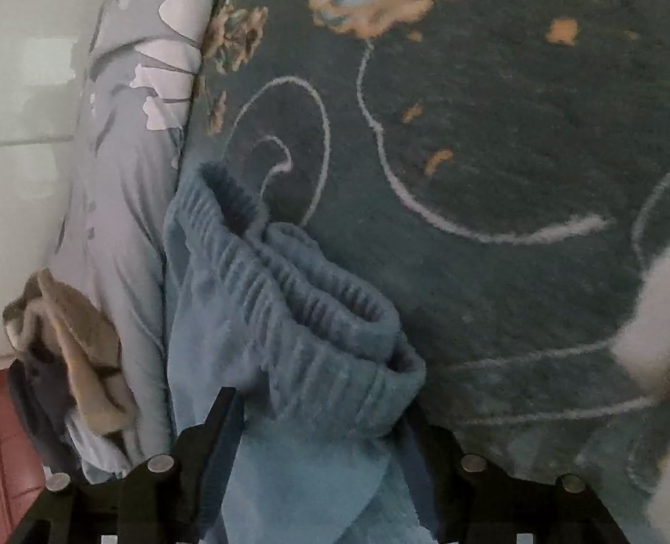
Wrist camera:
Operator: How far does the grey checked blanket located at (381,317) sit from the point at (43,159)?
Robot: no grey checked blanket visible
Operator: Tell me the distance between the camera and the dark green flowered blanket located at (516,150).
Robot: approximately 3.1 inches
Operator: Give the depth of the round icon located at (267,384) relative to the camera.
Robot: no round icon in this image
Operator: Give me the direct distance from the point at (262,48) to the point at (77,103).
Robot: approximately 55.9 inches
